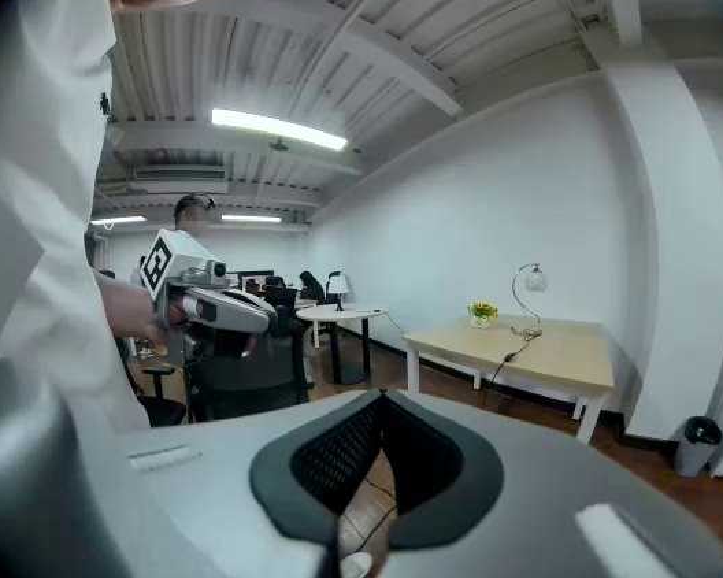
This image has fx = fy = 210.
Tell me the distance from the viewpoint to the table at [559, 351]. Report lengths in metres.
0.635
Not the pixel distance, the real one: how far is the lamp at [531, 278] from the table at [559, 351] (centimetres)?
80.7
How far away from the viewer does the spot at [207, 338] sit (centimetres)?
24.0
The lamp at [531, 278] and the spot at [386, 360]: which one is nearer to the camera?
lamp at [531, 278]
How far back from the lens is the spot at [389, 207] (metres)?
2.674
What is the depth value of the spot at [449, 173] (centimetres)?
184.7
